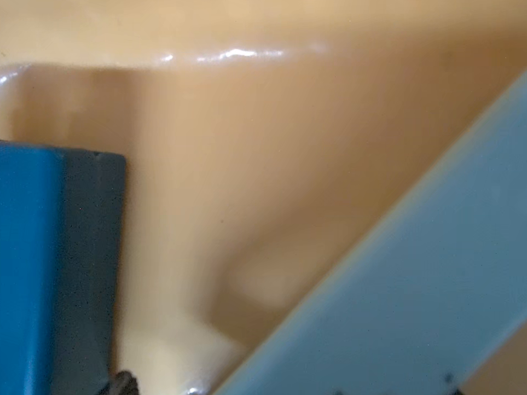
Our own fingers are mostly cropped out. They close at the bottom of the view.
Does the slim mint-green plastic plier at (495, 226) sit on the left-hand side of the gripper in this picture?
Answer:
No.
